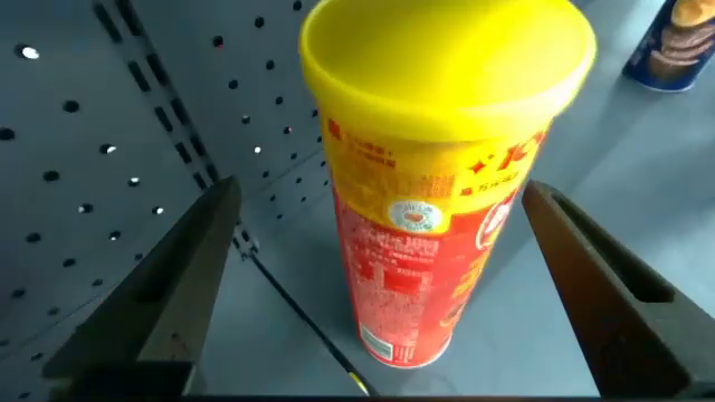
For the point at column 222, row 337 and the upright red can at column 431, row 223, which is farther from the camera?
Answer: The point at column 222, row 337
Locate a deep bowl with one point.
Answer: No deep bowl in view
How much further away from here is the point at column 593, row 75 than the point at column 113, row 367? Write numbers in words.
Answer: Fourteen inches
